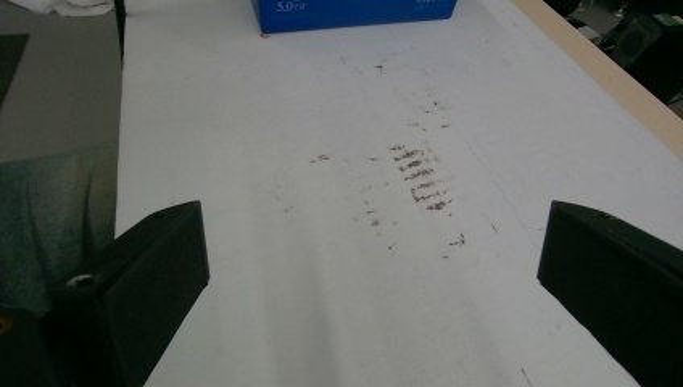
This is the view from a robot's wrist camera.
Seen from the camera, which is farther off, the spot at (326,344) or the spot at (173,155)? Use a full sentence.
Between the spot at (173,155) and the spot at (326,344), the one that lies farther from the camera is the spot at (173,155).
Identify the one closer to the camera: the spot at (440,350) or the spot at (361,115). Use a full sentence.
In this photo, of the spot at (440,350) and the spot at (361,115), the one closer to the camera is the spot at (440,350).
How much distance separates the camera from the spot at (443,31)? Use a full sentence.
The spot at (443,31) sits 43.1 cm from the camera.
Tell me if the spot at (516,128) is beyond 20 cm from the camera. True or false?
True.
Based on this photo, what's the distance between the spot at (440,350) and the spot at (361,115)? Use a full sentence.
The straight-line distance between the spot at (440,350) and the spot at (361,115) is 21.3 cm.
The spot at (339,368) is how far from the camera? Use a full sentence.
The depth of the spot at (339,368) is 21.0 cm.
